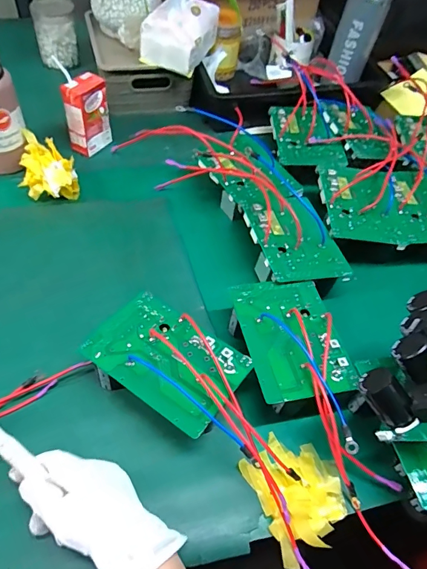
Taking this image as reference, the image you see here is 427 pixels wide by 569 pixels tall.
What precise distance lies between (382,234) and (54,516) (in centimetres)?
53.3

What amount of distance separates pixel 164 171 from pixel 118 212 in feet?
0.378

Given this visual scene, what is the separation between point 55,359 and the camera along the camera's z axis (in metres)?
0.468

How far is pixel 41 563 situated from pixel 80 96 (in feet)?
2.106

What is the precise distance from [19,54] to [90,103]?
353 millimetres

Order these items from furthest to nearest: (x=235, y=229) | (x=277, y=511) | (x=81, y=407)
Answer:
(x=235, y=229) > (x=81, y=407) > (x=277, y=511)

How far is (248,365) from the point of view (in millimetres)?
446

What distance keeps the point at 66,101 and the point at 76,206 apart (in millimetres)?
164

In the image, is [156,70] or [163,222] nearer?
[163,222]

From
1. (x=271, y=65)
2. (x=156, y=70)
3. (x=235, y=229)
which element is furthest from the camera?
(x=271, y=65)

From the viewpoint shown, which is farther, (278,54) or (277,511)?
(278,54)

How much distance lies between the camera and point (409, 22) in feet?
3.116

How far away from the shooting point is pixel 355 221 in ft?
2.004

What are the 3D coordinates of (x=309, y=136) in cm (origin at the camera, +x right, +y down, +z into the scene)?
(15.6, -24.0, 72.8)

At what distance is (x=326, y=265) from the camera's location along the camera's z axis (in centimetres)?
55.2

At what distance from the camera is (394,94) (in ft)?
2.961

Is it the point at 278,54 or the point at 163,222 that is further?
the point at 278,54

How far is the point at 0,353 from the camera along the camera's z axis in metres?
0.478

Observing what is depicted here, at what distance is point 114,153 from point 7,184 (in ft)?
0.615

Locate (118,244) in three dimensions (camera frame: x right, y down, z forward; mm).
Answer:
(-138, -55, 607)

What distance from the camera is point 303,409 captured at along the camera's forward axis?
0.474 meters

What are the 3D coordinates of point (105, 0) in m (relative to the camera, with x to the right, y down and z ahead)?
(-0.193, -0.496, 0.788)

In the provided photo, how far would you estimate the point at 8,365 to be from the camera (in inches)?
18.36
